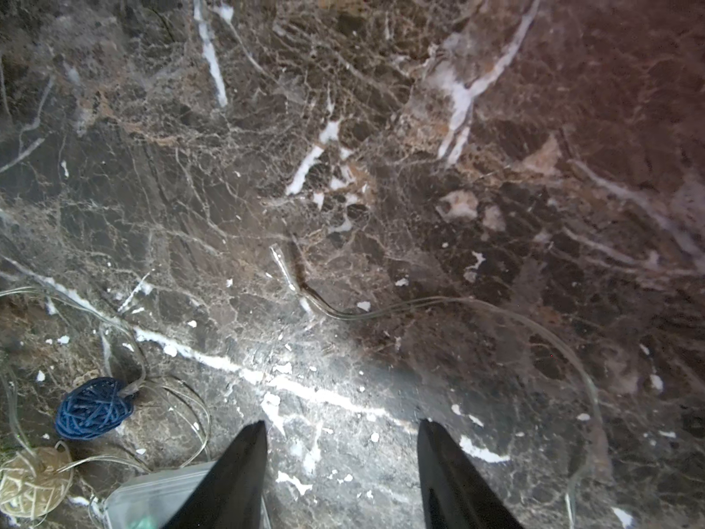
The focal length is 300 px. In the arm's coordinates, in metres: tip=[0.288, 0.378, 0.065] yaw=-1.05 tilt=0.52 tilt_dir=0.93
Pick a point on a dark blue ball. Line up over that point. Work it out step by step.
Dark blue ball: pixel (93, 410)
Where the gripper would land: (361, 385)
Gap right in the image ~ -0.135 m
Gap up in the image ~ -0.017 m
Image right, in the arm's axes = (cos(yaw), sin(yaw)) = (cos(-1.05), sin(-1.05)) = (0.498, -0.867)
Image up, in the arm's axes = (-sin(yaw), cos(yaw)) = (0.867, 0.498)
Move = gap right * image right + gap up * image up = -0.135 * (0.498, -0.867) + (-0.017) * (0.867, 0.498) = (-0.082, 0.109) m
New position = tip + move = (0.288, 0.378) + (-0.082, 0.109) = (0.206, 0.487) m
Length of the move = sqrt((-0.082)**2 + 0.109**2) = 0.136 m
Already lined up (within 0.02 m)? 0.136 >= 0.02, so no
